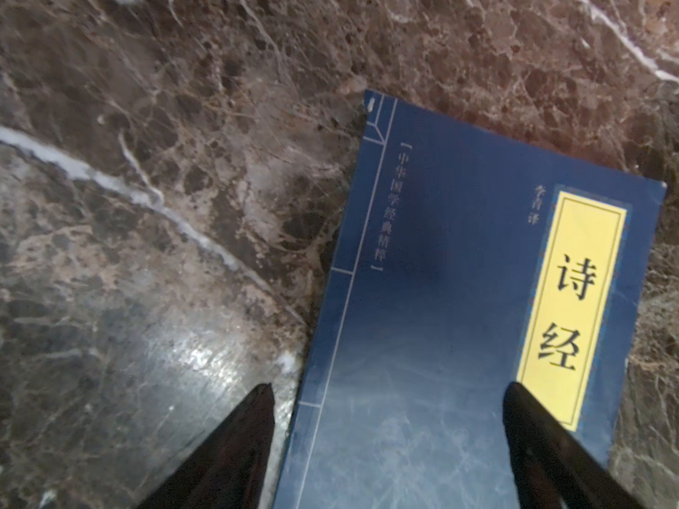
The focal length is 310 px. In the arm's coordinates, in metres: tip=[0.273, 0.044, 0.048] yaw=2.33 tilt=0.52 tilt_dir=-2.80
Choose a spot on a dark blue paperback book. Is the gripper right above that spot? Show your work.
Dark blue paperback book: at (469, 290)
Where the gripper would land: (365, 360)
Offset right in the image ≈ 0.044 m
Offset up in the image ≈ 0.024 m
Image right, in the arm's axes = (cos(yaw), sin(yaw)) = (cos(2.33), sin(2.33)) = (-0.688, 0.725)
Image up, in the arm's axes = (-sin(yaw), cos(yaw)) = (-0.725, -0.688)
Move = offset right × image right + offset up × image up = 0.044 × (-0.688, 0.725) + 0.024 × (-0.725, -0.688) = (-0.048, 0.015) m
Target = tip + move = (0.273, 0.044) + (-0.048, 0.015) = (0.225, 0.059) m
Distance to move = √((-0.048)² + 0.015²) = 0.050 m
Lined up (within 0.02 m)? 0.050 ≥ 0.02, so no
